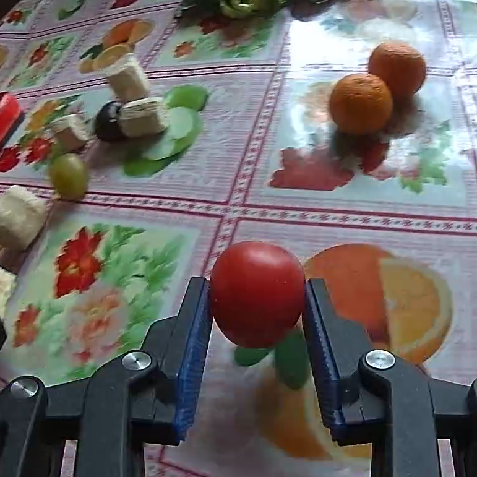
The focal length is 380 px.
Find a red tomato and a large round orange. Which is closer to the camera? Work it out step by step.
Red tomato: at (256, 279), depth ≈ 10.7 cm
Large round orange: at (359, 106), depth ≈ 18.3 cm
Depths: 10.7 < 18.3
Answer: red tomato
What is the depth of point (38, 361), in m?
0.149
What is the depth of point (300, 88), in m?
0.237
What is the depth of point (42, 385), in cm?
6.6
